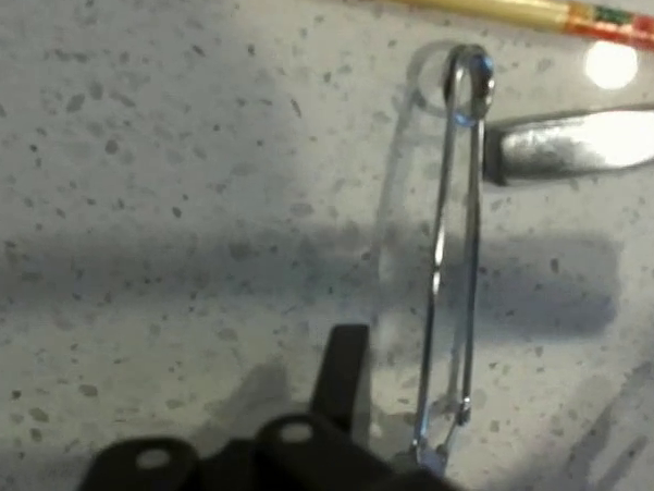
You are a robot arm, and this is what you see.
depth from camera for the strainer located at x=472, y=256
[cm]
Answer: Roughly 19.4 centimeters.
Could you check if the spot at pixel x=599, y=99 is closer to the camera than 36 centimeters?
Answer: Yes.
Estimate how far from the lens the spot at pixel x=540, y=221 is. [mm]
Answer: Roughly 194 millimeters.
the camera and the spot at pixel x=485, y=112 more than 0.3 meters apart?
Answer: No.
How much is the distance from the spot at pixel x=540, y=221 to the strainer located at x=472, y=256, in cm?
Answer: Roughly 1.9 centimeters.
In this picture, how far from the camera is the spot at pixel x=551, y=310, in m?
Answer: Roughly 0.201 meters.
